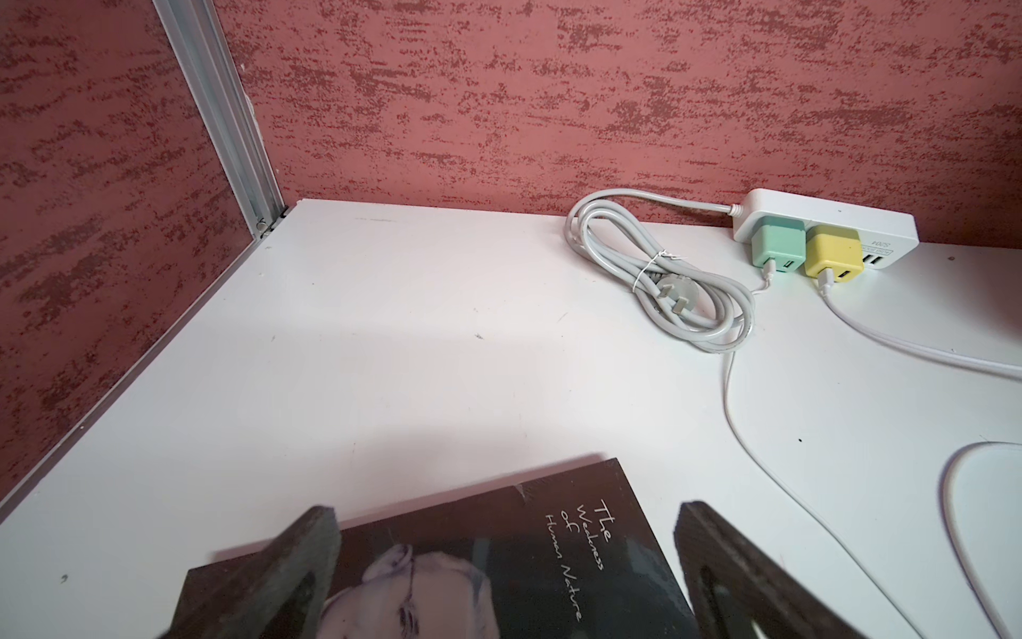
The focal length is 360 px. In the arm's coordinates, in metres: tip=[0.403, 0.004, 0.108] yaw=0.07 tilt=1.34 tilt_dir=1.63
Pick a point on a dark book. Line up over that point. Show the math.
Dark book: pixel (530, 560)
Where the gripper would land: (493, 611)
Error right in the image ≈ 0.017 m
Error up in the image ≈ 0.019 m
Image right, in the arm's axes = (cos(yaw), sin(yaw)) = (cos(0.07), sin(0.07)) = (0.998, 0.070)
Image up, in the arm's axes = (-sin(yaw), cos(yaw)) = (-0.070, 0.998)
Move = error right · image right + error up · image up = 0.017 · (0.998, 0.070) + 0.019 · (-0.070, 0.998) = (0.016, 0.020) m
Goal = tip + move = (0.403, 0.004) + (0.016, 0.020) = (0.419, 0.024) m
Distance to move = √(0.016² + 0.020²) = 0.026 m
Lined up before the move (within 0.02 m)? 0.026 ≥ 0.02, so no
